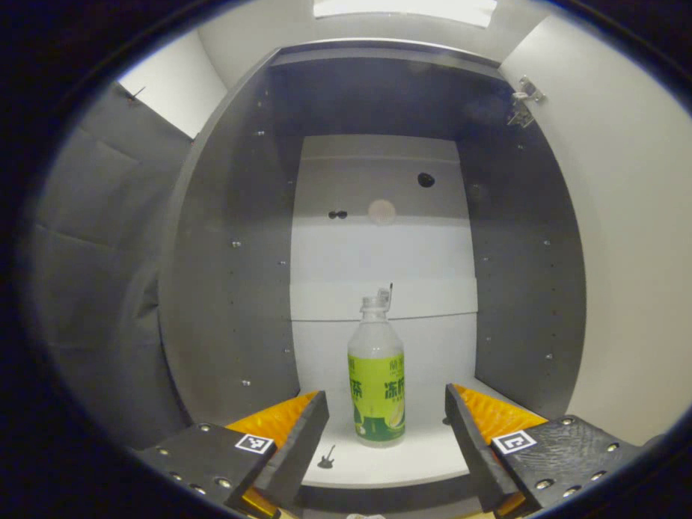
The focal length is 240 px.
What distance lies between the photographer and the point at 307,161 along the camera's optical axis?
1.688 feet

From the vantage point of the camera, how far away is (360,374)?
9.48 inches

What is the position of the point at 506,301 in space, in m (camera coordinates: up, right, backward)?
(-0.080, 0.266, -0.331)

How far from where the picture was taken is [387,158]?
20.12 inches

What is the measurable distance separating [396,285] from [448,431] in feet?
1.036

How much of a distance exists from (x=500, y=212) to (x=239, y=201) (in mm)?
402

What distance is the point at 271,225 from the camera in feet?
1.191

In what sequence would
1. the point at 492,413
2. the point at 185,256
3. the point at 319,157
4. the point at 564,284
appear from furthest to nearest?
the point at 319,157 → the point at 564,284 → the point at 185,256 → the point at 492,413

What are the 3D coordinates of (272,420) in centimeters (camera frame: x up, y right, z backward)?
(-9.6, -4.4, -9.6)

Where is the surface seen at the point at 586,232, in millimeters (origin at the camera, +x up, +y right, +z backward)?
(35, 246, -152)

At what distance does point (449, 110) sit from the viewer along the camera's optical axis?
36.7 cm

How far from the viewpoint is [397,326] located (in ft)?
1.432

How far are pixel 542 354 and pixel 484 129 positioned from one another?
0.470 metres

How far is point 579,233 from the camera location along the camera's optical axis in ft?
0.542

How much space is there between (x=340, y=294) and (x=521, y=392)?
0.385 m

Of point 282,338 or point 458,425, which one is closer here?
point 458,425

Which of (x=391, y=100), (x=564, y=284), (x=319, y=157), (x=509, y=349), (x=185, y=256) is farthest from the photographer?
(x=319, y=157)

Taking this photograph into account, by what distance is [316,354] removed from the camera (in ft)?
1.419

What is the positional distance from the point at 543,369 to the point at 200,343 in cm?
40.2

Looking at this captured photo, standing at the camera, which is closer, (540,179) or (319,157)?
(540,179)

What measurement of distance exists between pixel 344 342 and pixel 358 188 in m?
0.359

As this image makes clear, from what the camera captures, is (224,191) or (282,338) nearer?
(224,191)

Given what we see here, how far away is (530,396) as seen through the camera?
218 mm
